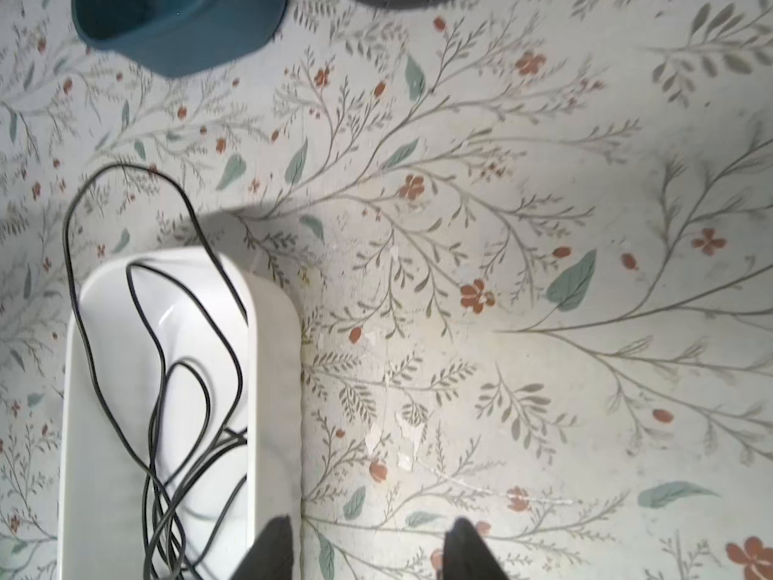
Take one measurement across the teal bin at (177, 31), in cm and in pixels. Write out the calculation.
Real size ≈ 15.8 cm
Edge pixels: (73, 13), (282, 13)
Size in the image = 282 - 73 = 209 px
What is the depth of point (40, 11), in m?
0.446
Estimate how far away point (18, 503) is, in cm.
40.5
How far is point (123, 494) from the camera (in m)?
0.310
